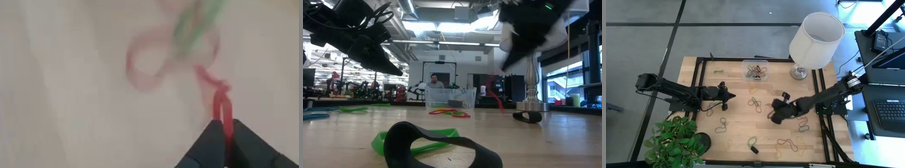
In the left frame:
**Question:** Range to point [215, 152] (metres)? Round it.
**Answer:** 0.08 m

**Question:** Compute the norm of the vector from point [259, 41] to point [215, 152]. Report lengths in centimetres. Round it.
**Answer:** 19 cm

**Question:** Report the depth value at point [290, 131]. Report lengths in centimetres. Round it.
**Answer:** 21 cm

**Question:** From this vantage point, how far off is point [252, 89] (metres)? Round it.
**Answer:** 0.22 m

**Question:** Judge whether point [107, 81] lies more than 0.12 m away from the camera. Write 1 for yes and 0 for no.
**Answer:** 1

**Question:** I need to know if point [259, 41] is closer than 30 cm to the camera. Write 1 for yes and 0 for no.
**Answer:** 1

